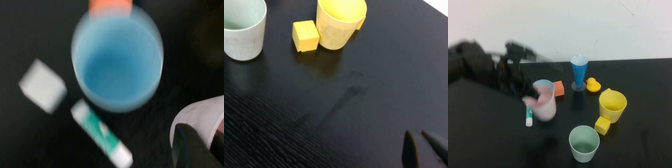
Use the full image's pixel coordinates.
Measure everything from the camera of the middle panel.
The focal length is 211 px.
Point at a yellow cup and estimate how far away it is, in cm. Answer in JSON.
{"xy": [339, 21], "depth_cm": 32.5}
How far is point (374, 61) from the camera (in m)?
0.41
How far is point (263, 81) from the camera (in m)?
0.34
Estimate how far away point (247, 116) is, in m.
0.31
